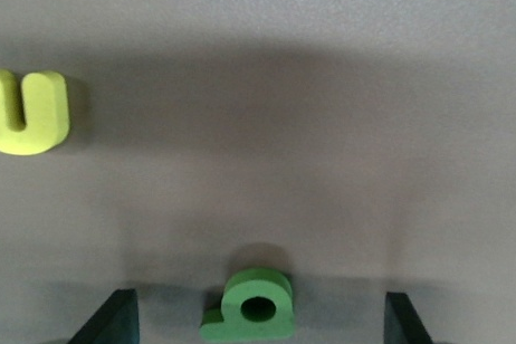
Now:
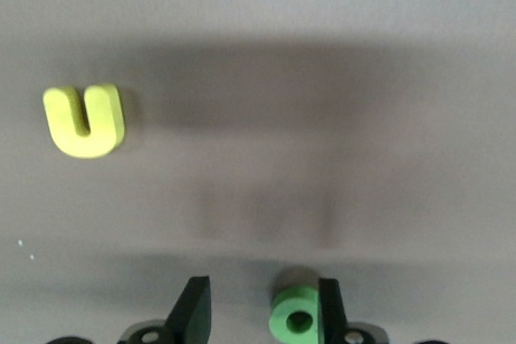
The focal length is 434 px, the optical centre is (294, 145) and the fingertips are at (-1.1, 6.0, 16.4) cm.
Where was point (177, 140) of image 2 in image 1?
[130, 144]
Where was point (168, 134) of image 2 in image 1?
[120, 136]
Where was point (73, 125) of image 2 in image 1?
[4, 116]
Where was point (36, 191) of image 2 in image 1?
out of view
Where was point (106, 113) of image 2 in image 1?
[48, 104]
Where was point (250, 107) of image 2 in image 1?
[220, 114]
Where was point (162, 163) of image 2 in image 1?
[110, 168]
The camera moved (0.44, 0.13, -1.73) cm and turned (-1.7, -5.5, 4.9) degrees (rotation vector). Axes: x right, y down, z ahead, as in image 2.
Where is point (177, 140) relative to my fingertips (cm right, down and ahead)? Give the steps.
In image 1: (130, 144)
Lens distortion: small
With the camera's turn undone = (130, 144) rotated by (1.7, 5.5, -4.9) degrees = (176, 143)
Shift in y = 143 - 140 = 3 px, too small to triangulate
Estimated depth ≈ 15.5 cm
Right of the camera = (x - centre x) * depth / focal length = (177 - 294) * 15.5 / 434 = -4.2 cm
Down from the camera = (y - centre y) * depth / focal length = (140 - 145) * 15.5 / 434 = -0.2 cm
Offset = (right, down, depth) - fingertips = (-4.2, -0.2, 15.5) - (-1.1, 6.0, 16.4) = (-3.1, -6.2, -0.9) cm
Would the fingertips close on that exact spot? no
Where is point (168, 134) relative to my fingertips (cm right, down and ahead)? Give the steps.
In image 1: (120, 136)
Lens distortion: small
With the camera's turn undone = (120, 136) rotated by (1.7, 5.5, -4.9) degrees = (166, 136)
Shift in x = 166 - 168 = -2 px, too small to triangulate
Estimated depth ≈ 15.5 cm
Right of the camera = (x - centre x) * depth / focal length = (168 - 294) * 15.5 / 434 = -4.5 cm
Down from the camera = (y - centre y) * depth / focal length = (134 - 145) * 15.5 / 434 = -0.4 cm
Offset = (right, down, depth) - fingertips = (-4.5, -0.4, 15.5) - (-1.1, 6.0, 16.4) = (-3.4, -6.4, -0.9) cm
Would the fingertips close on that exact spot? no
